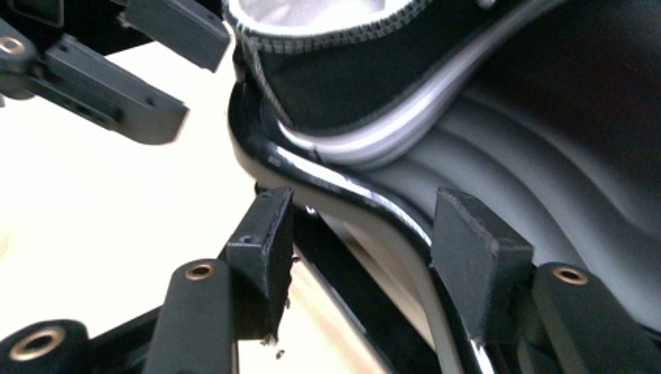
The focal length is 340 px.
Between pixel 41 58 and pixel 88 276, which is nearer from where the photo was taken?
pixel 41 58

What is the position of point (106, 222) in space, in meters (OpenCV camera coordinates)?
(-0.171, 0.027, 0.258)

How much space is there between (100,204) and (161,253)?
7.4 cm

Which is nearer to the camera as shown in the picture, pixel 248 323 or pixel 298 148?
pixel 248 323

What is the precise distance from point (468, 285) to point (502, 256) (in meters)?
0.01

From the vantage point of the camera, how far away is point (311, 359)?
0.667 ft

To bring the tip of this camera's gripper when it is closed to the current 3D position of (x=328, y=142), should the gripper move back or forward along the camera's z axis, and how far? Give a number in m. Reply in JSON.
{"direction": "forward", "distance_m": 0.033}

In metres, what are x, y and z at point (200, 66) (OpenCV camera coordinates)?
(-0.059, -0.055, 0.153)

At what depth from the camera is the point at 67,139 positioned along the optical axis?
311mm

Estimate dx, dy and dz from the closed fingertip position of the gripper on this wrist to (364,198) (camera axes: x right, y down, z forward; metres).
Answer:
(0.005, -0.002, 0.027)

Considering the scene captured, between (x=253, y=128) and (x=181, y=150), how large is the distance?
0.17 m

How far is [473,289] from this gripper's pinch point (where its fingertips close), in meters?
0.05

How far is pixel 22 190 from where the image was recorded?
0.27 m

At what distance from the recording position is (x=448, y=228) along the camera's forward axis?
90 mm

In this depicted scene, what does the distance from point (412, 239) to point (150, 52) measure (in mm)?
408

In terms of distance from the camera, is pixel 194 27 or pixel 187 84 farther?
pixel 187 84

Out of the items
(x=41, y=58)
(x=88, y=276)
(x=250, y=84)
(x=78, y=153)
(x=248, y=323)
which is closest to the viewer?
(x=248, y=323)

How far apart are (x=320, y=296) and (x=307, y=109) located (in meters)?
0.13

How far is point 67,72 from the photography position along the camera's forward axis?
104mm

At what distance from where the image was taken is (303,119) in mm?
148

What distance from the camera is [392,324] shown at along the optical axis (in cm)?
20.7

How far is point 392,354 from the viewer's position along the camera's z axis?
19.6cm

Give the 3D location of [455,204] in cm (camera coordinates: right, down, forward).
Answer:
(3.2, 0.5, 8.7)

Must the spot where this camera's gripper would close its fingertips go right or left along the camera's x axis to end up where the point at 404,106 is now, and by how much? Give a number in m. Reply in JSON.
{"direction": "right", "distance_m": 0.022}

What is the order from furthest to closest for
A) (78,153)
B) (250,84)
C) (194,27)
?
1. (78,153)
2. (250,84)
3. (194,27)

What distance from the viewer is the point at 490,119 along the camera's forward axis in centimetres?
14.9

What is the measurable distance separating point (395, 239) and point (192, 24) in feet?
0.40
